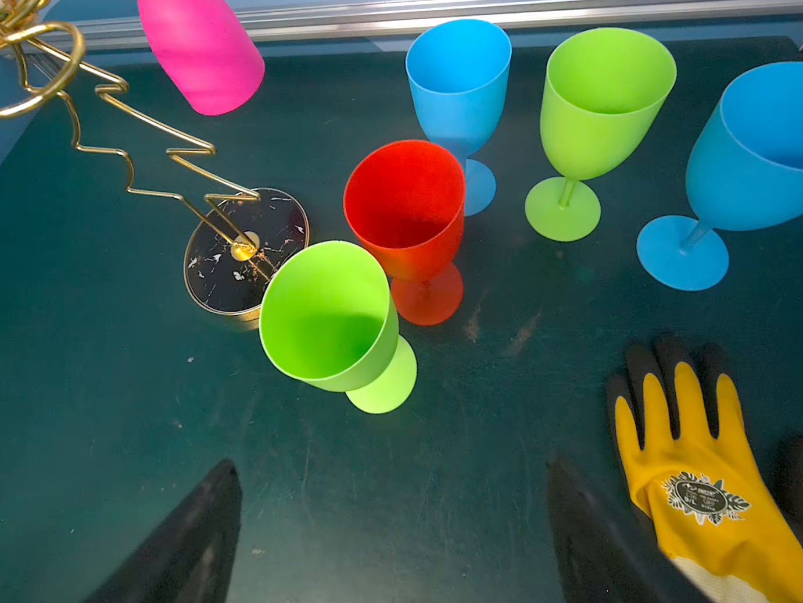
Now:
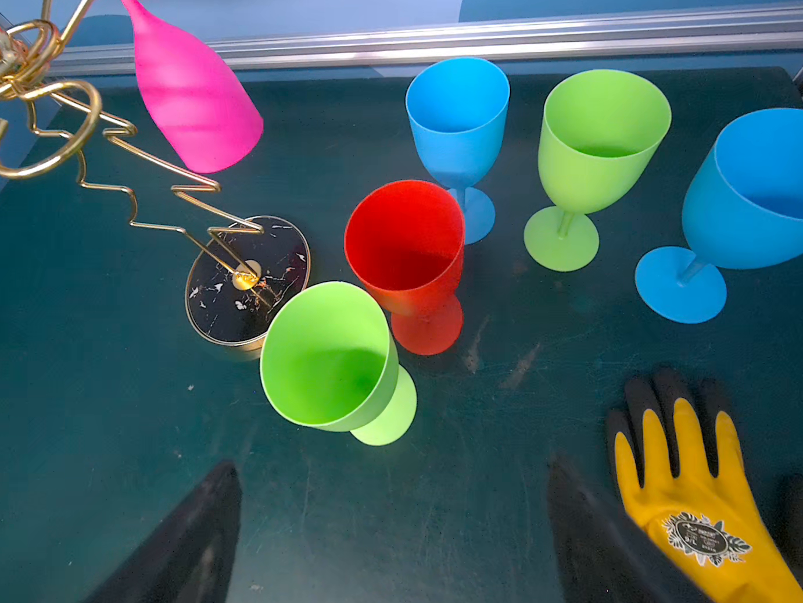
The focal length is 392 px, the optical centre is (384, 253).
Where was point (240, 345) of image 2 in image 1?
[239, 315]
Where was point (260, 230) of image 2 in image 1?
[258, 198]
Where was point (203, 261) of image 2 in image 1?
[201, 232]
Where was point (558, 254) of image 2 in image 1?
[559, 225]
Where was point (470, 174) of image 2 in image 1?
[471, 139]
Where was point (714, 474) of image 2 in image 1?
[715, 435]
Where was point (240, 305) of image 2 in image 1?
[238, 276]
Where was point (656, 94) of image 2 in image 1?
[661, 50]
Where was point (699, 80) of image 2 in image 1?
[702, 50]
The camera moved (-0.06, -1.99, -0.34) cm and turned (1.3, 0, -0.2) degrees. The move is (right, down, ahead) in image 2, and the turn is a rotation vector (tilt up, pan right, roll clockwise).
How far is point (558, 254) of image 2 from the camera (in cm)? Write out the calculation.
In image 1: (559, 225)
Lens distortion: small
Without the rotation = (559, 225) rotated by (-1.3, 0, 0.2) degrees = (559, 235)
Disparity in y = 235 - 254 = -19 px
Pixels from centre = 235 - 253 = -18 px
Depth = (focal length · move down - pixels from centre · move ahead) / disparity = (392 · (-1.99) - (-18) · (-0.34)) / (-19) = (-780.08 - 6.12) / (-19) = -786.2 / (-19) = 41.4 cm
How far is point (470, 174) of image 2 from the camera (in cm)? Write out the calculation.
In image 1: (471, 139)
Lens distortion: small, but non-square pixels can throw off triangulation
Estimated depth ≈ 34.7 cm
